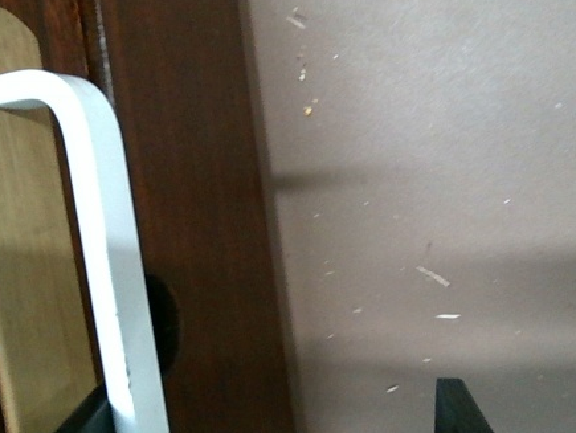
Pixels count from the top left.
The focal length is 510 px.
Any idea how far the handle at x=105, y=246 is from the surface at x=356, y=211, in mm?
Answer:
About 152 mm
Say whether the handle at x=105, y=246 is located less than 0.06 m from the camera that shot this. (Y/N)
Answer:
N
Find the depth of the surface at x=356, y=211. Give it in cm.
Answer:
About 25.9 cm
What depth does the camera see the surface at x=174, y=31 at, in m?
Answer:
About 0.208 m
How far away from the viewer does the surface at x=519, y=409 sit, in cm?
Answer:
About 23.9 cm
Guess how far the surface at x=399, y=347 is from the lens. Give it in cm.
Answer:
About 26.0 cm
